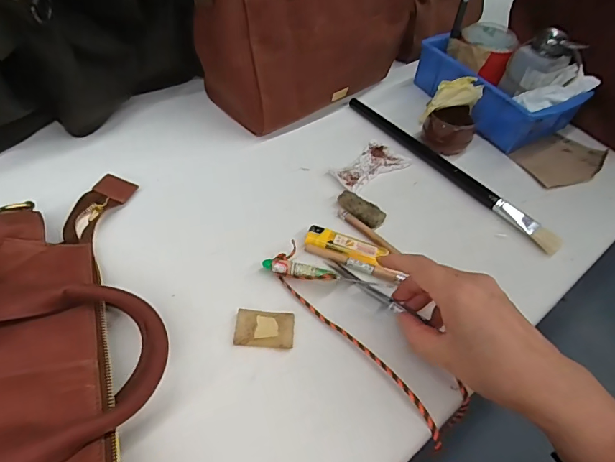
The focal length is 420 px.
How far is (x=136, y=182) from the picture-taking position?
423 mm

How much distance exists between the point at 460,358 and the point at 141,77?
44.1cm

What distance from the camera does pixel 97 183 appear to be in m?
0.408

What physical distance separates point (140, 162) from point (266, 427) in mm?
300

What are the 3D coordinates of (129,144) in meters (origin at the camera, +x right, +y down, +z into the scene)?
(-0.197, -0.095, 0.461)

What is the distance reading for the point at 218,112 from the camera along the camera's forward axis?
0.517 m

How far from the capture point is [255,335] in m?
0.333

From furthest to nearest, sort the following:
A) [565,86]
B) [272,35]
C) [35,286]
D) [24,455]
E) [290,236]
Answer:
[565,86] → [272,35] → [290,236] → [35,286] → [24,455]

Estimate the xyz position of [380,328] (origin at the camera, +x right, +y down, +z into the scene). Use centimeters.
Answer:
(6.2, 8.3, 35.3)

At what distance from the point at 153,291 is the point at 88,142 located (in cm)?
21.0

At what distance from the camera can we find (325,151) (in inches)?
19.41

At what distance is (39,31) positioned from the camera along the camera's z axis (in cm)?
36.3

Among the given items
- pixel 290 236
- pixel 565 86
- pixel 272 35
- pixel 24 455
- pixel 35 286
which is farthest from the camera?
pixel 565 86

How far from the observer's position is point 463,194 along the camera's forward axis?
461 mm

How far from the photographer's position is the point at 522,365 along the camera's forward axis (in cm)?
26.0

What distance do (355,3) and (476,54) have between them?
18.8cm

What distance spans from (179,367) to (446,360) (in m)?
0.195

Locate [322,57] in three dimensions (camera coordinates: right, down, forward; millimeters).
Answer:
(18, -206, 491)

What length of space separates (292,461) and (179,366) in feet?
0.349

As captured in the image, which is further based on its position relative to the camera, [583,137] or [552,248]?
[583,137]

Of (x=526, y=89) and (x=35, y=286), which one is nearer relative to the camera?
(x=35, y=286)

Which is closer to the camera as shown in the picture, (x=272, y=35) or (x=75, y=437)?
(x=75, y=437)

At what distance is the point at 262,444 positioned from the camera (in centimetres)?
28.8
